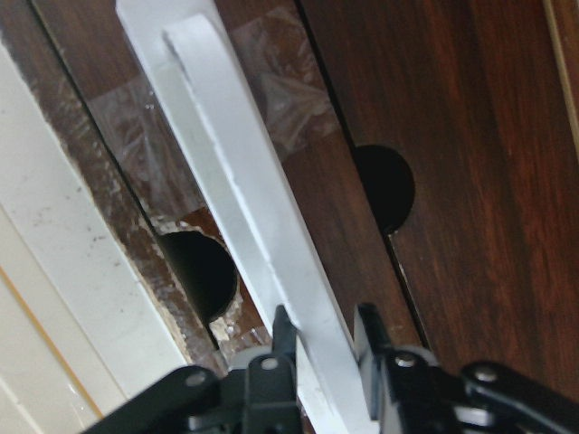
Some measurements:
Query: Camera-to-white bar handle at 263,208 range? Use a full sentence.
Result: The white bar handle at 263,208 lies at roughly 0.123 m from the camera.
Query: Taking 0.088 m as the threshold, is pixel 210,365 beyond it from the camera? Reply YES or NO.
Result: YES
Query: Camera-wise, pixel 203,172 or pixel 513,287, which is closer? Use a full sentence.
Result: Looking at pixel 203,172 and pixel 513,287, the camera sits closer to pixel 203,172.
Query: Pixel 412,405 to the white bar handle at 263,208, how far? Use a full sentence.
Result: From pixel 412,405 to the white bar handle at 263,208 it is 0.065 m.
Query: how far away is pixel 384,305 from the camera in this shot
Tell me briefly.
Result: Pixel 384,305 is at a depth of 0.179 m.
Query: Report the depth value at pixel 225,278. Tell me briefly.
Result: The distance from the camera to pixel 225,278 is 0.163 m.
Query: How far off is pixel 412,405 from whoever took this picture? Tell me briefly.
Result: The range from the camera to pixel 412,405 is 0.085 m.
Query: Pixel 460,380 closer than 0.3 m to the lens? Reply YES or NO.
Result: YES
